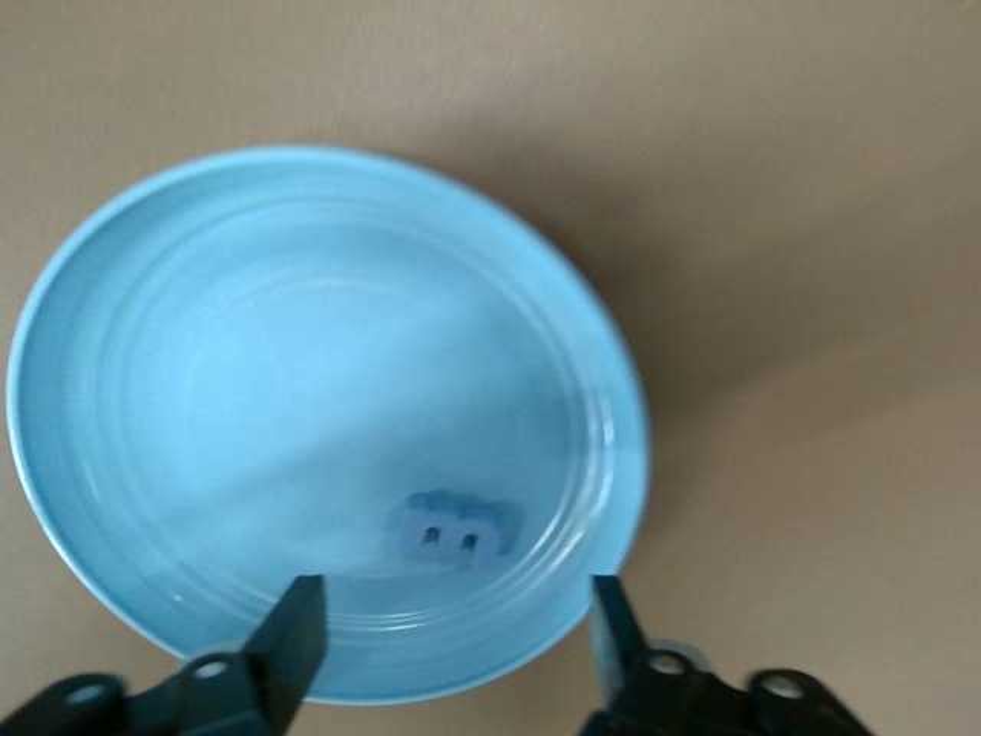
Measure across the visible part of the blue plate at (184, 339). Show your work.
Real span ≈ 19.3 cm
Opposite edges: (18, 320), (637, 524)
Span in the image = √((637 − 18)² + (524 − 320)²) = 652 px
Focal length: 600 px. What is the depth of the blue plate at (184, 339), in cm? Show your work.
Distance = focal length × real span / span in the image = 600 × 19.3 / 652 = 17.8 cm
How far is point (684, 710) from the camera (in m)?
0.10
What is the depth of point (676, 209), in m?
0.18
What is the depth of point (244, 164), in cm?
14.7
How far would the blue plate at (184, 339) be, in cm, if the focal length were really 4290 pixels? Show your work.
Distance = focal length × real span / span in the image = 4290 × 19.3 / 652 = 127.0 cm
